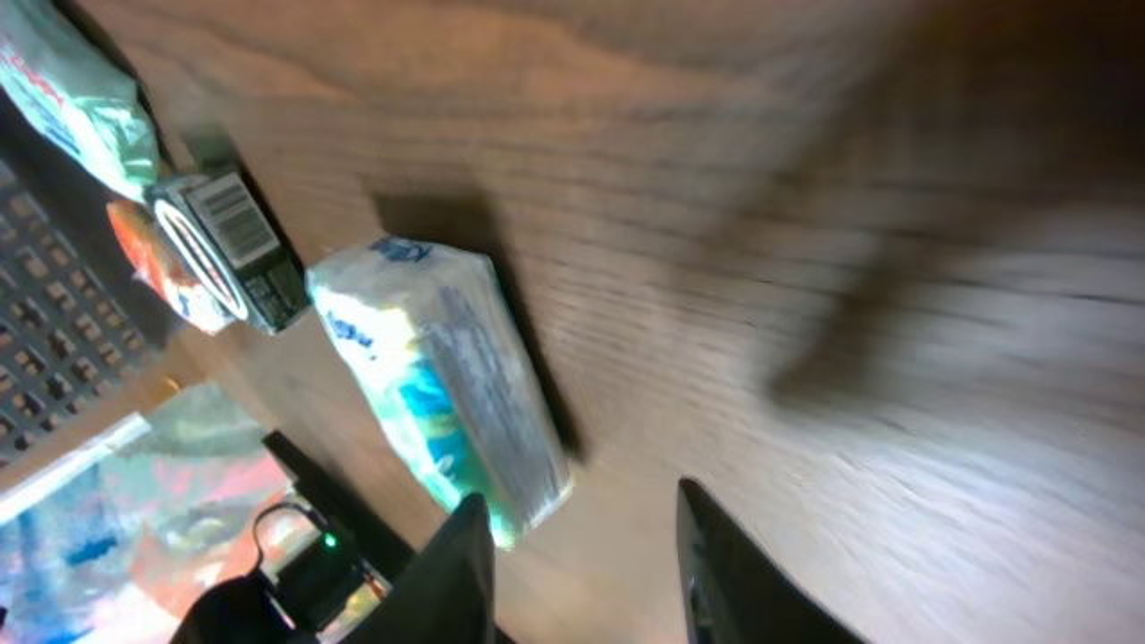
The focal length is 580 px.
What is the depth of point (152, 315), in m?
0.556
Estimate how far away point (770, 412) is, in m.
0.100
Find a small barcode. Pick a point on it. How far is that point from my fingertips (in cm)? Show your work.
Where the fingertips would meet: at (566, 532), depth ≈ 9.5 cm
Small barcode: at (228, 211), depth ≈ 20.9 cm
Ahead = object depth − fingertip depth = 20.9 − 9.5 = 11.4 cm
Right of the fingertips ≈ -12.3 cm
Down from the fingertips ≈ -7.4 cm
Total distance = √(ahead² + right² + down²) = √(11.4² + (-12.3)² + (-7.4)²) = 18.3 cm
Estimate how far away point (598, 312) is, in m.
0.116
